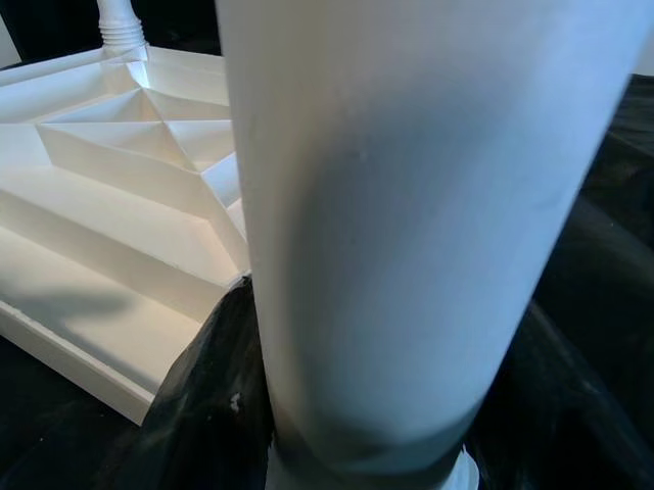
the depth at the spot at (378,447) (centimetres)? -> 5.7 centimetres
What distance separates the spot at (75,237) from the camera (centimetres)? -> 19.9 centimetres
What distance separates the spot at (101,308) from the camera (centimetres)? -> 17.2 centimetres
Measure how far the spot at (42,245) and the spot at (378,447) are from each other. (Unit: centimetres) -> 21.3 centimetres
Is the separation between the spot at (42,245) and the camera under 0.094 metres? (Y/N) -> N
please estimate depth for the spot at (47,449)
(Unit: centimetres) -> 13.7 centimetres
